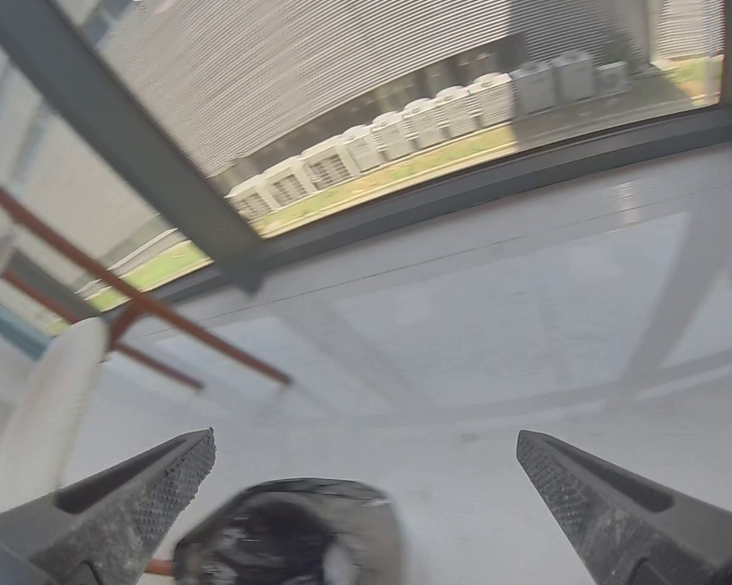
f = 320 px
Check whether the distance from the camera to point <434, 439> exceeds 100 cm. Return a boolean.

False

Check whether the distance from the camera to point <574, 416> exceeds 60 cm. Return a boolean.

False

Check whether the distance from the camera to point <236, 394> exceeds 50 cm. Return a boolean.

True

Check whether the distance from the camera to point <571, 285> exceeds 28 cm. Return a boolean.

True

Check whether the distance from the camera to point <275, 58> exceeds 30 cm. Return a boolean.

True

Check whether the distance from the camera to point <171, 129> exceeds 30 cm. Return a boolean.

True

